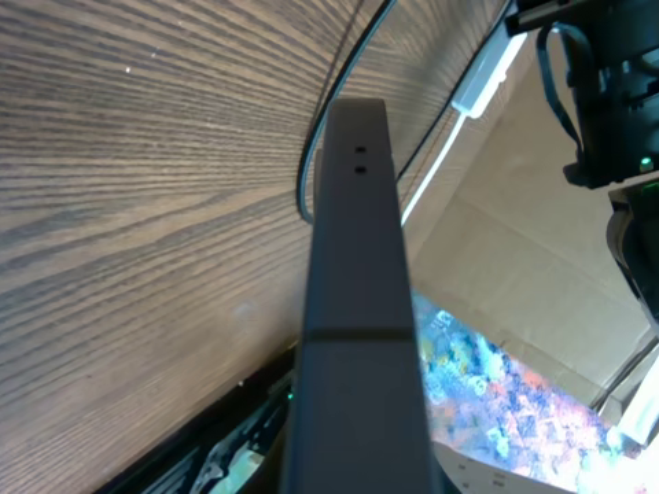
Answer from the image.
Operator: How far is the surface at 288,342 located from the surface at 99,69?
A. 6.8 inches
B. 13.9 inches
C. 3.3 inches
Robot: B. 13.9 inches
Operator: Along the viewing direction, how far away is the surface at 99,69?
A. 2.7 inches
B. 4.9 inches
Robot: B. 4.9 inches
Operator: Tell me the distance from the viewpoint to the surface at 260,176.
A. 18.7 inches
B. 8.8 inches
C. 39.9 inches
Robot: B. 8.8 inches
